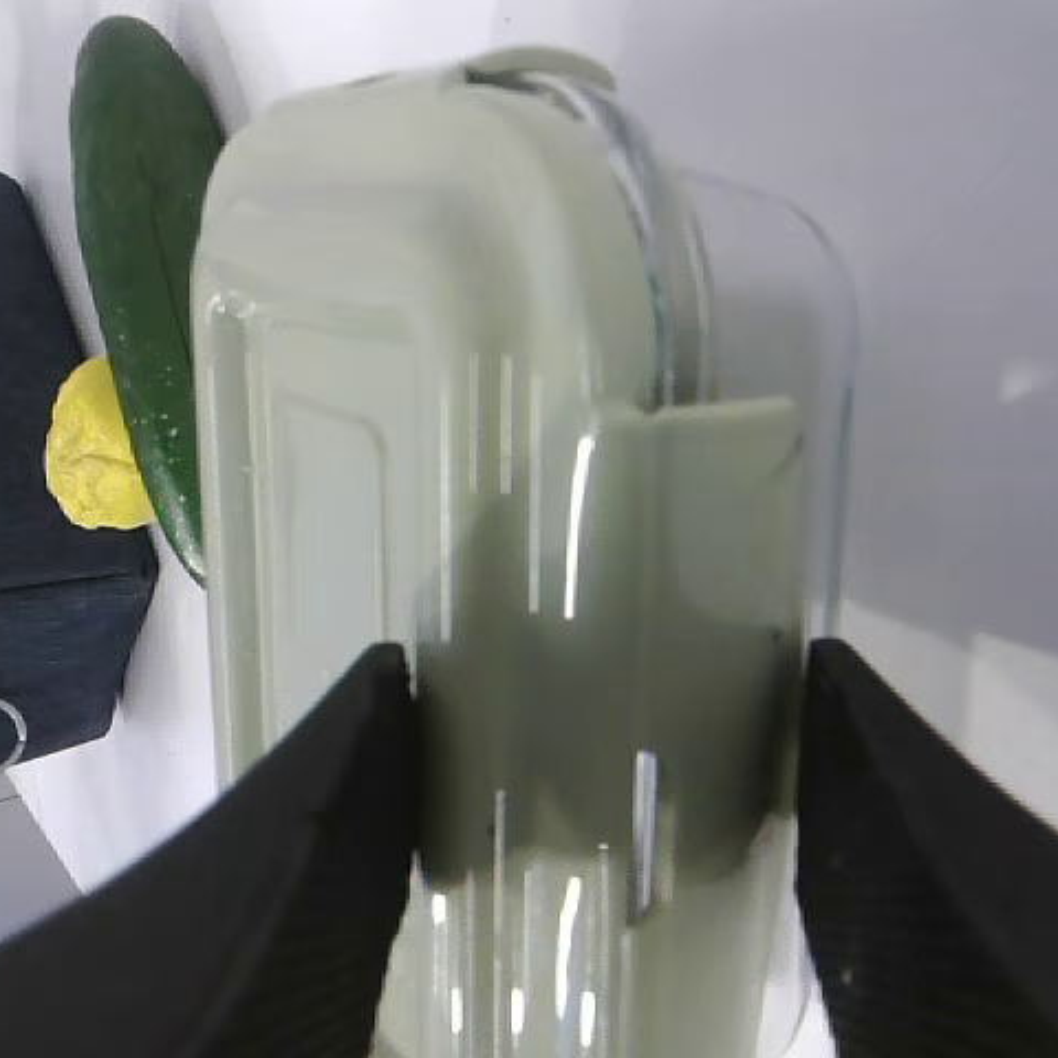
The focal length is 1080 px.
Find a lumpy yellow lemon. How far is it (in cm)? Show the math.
Location: (91, 472)
Endpoints: (66, 383), (108, 524)
Apparent span = sqrt((108 - 66)^2 + (524 - 383)^2) = 147 px
Real span: about 4.4 cm
Depth = focal length * real span / apparent span = 1080 * 4.4 / 147 = 32.3 cm
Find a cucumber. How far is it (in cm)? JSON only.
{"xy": [146, 133], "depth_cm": 28.5}
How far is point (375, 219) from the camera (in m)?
0.11
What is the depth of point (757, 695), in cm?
10.4
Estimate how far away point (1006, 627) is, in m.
0.13
